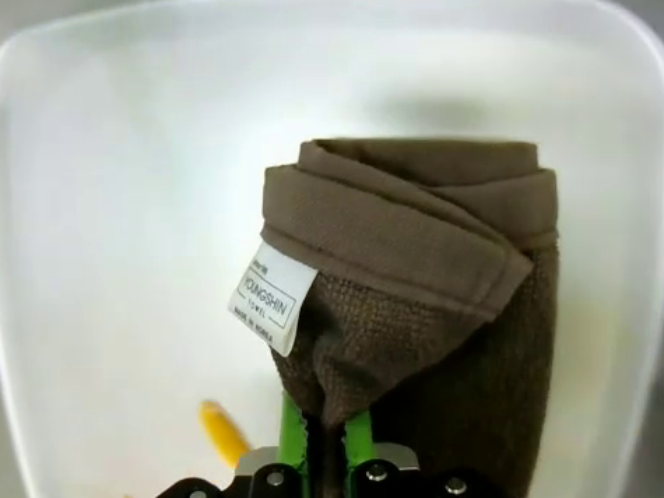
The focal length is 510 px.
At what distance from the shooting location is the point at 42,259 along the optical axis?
182mm

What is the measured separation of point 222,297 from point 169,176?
45mm

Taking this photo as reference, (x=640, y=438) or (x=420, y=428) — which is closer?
(x=420, y=428)

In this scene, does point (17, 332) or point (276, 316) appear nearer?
point (276, 316)

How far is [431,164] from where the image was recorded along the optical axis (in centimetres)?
11.7

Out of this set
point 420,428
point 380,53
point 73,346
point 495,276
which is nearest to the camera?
point 495,276

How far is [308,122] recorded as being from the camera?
0.513ft

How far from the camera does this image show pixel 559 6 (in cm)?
13.6

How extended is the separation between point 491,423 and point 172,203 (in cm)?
12.2

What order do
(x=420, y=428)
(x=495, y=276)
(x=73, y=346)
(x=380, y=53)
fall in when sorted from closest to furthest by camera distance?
(x=495, y=276)
(x=420, y=428)
(x=380, y=53)
(x=73, y=346)

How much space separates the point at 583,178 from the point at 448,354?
0.071 m

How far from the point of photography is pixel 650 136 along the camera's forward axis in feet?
0.449

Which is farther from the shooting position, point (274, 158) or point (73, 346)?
point (73, 346)

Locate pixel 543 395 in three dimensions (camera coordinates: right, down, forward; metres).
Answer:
(0.057, 0.039, 0.125)

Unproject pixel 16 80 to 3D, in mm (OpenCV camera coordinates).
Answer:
(-126, -70, 171)

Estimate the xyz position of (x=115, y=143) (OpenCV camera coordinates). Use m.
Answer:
(-0.077, -0.038, 0.168)

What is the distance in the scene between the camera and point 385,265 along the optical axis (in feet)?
0.361

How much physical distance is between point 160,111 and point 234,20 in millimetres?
40

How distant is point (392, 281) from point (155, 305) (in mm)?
102

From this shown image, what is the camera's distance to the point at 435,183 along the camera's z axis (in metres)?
0.117

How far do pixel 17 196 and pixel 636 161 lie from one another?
22.6 cm

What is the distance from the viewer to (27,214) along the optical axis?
18.0 cm

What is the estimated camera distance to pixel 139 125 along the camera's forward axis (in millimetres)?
166
